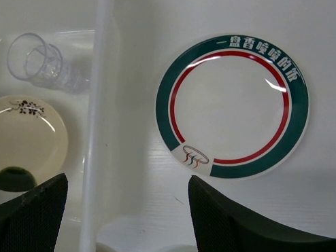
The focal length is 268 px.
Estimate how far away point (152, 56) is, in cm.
41.1
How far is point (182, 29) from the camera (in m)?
0.40
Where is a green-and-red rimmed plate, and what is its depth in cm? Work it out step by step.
Position in the image: (232, 107)
Edge pixels: (155, 106), (309, 106)
Size in pixels = 309 - 155 = 154 px
Physical size ~ 20.0 cm
Distance = focal length * physical size / size in pixels = 268 * 20.0 / 154 = 34.8 cm
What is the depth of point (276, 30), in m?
0.36
